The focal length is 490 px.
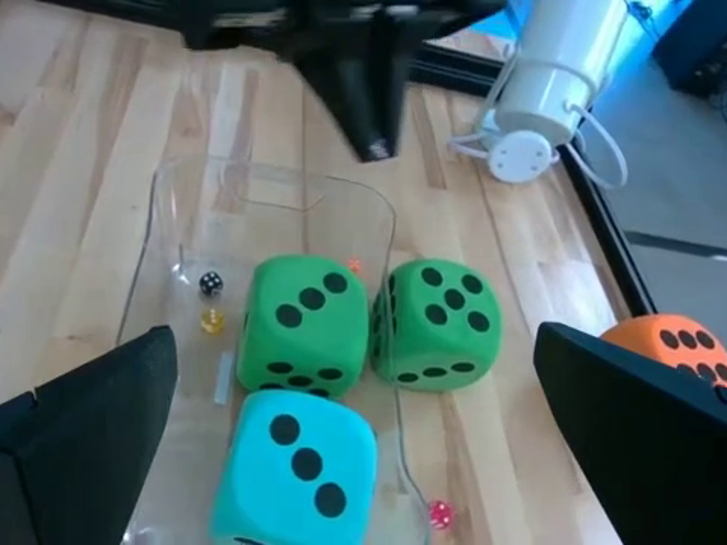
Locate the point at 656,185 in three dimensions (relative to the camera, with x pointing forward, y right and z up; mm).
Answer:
(2540, 1435, 429)

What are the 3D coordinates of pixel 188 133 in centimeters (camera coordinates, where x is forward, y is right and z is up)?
(48.9, -17.8, 14.1)

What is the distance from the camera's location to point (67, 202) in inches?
15.71

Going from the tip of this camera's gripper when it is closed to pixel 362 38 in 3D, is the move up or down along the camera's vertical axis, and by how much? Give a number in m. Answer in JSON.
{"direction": "up", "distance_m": 0.139}

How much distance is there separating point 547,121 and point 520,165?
0.056 meters

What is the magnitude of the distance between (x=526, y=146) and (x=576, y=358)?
1.674 feet

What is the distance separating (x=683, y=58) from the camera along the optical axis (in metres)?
3.206

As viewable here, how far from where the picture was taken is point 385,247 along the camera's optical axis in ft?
1.588

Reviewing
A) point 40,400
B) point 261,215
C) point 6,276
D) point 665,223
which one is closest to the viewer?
point 40,400

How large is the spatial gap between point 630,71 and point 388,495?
3681 mm

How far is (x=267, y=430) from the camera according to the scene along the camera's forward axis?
10.35 inches

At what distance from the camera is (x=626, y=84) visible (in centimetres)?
315.4

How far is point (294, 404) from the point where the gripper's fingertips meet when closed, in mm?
180

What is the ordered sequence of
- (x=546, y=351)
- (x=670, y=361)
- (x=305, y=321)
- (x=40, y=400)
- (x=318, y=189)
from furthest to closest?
1. (x=318, y=189)
2. (x=670, y=361)
3. (x=305, y=321)
4. (x=546, y=351)
5. (x=40, y=400)

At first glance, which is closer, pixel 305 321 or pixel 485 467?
pixel 305 321

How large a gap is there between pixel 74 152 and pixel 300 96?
0.263 meters

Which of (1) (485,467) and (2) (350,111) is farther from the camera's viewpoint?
(1) (485,467)

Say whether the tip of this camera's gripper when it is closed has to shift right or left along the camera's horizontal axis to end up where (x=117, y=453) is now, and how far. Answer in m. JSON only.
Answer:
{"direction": "left", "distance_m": 0.042}

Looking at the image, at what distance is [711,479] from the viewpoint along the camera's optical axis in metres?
0.070

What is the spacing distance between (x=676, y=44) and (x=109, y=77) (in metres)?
3.771

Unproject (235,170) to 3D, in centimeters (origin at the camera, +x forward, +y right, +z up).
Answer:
(48.2, -12.7, 10.1)

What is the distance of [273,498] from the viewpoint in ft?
0.803

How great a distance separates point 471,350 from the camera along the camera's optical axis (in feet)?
1.148

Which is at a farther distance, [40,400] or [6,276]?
[6,276]

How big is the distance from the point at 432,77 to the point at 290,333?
0.501 metres

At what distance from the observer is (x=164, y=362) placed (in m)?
0.096

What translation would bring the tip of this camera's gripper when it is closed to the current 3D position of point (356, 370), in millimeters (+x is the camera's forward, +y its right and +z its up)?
(208, -6, -44)
